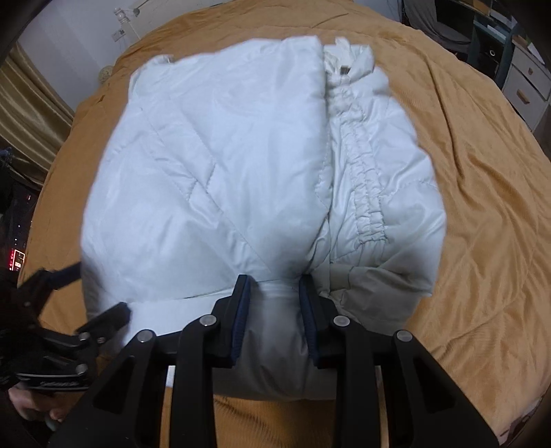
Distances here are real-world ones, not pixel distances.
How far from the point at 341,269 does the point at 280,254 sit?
0.04 m

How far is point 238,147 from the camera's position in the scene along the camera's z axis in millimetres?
131

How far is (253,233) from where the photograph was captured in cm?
11.9

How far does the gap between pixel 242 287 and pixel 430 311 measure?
0.18 metres

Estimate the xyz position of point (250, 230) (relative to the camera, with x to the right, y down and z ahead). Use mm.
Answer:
(-12, 1, 120)

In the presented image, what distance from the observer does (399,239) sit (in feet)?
0.34

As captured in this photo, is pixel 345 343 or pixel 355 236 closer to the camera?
pixel 345 343

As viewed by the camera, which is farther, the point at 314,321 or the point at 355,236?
the point at 355,236

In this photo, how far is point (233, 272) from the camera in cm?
11.8

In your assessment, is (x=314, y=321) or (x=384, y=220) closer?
(x=314, y=321)

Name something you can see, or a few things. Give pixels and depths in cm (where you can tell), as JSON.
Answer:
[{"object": "curtain", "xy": [31, 117]}, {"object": "orange bedspread", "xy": [482, 193]}, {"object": "jacket", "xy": [214, 165], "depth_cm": 13.2}]

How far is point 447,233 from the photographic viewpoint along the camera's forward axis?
0.17 m

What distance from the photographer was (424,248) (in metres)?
0.10

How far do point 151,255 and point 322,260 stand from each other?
10.9cm

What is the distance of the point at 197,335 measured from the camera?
0.07 metres

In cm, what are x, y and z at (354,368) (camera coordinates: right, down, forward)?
(2.5, 4.3, 5.0)

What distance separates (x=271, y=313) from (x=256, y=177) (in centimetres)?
7.8

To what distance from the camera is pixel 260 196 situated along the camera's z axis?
12.2cm
